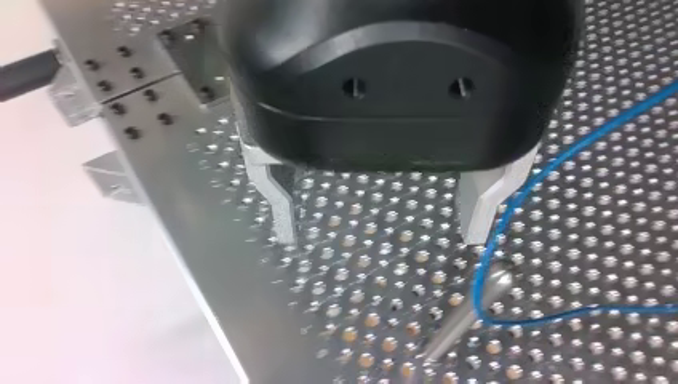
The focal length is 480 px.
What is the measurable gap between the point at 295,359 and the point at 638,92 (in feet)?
1.322

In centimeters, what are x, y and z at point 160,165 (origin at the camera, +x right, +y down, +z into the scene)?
(-14.8, -3.4, 39.4)

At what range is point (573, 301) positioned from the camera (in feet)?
1.173

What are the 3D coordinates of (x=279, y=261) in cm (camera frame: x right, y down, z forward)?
(-4.9, 4.0, 36.0)

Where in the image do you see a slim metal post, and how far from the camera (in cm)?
(462, 319), 25.0 cm

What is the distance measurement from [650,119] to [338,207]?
0.996 ft

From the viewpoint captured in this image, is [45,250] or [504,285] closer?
[504,285]

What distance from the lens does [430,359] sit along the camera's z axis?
1.058 feet

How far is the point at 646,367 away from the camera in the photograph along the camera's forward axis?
33.7cm

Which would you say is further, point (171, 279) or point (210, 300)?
point (171, 279)

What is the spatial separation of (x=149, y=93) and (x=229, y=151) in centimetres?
9.4

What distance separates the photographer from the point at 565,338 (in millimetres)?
344

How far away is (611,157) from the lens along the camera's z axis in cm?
42.4

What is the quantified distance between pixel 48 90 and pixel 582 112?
0.488 meters

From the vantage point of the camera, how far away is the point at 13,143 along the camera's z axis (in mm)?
446

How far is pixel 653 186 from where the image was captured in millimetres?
411

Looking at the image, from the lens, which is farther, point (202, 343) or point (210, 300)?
point (202, 343)

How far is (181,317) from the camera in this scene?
384 mm
